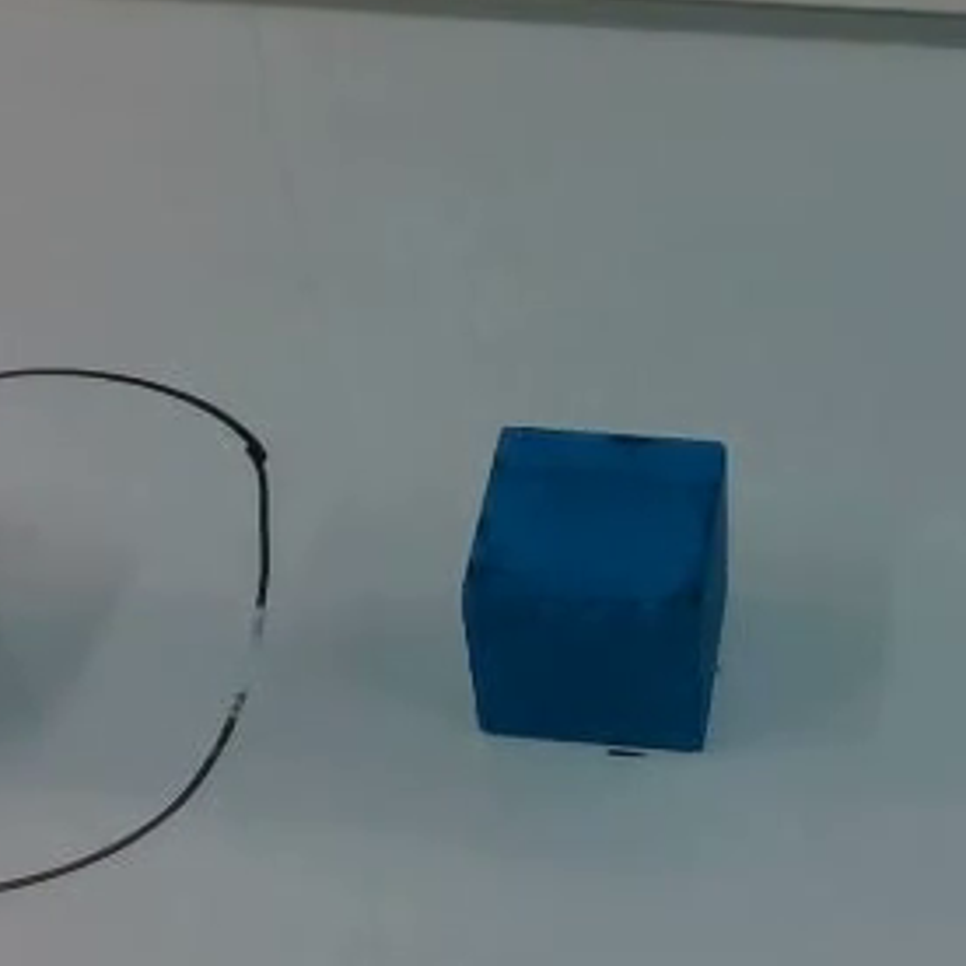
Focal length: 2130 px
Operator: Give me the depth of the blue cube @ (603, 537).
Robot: I'd say 43.6 centimeters.
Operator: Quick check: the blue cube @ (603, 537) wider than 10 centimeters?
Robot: No.
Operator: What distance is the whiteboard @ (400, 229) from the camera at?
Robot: Estimated at 58.0 centimeters.
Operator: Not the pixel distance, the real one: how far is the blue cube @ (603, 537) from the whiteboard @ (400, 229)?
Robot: They're about 18.3 centimeters apart.
